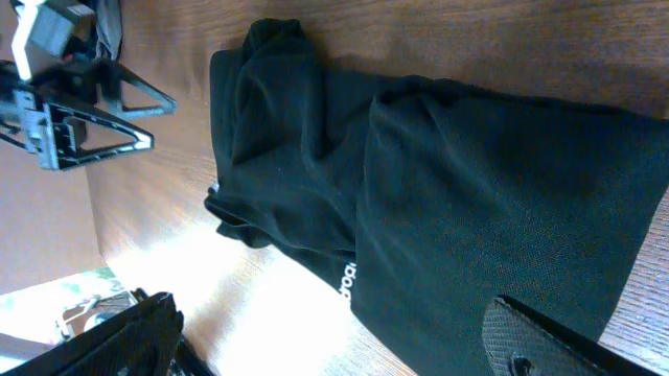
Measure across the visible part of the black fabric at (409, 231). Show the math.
Actual span ≈ 16.5 cm
Edge pixels: (380, 339), (451, 80)
Span in the image = √((451 - 380)² + (339 - 80)²) = 269 px
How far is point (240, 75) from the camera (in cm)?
25.1
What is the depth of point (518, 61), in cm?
16.7
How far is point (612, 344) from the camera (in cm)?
15.9
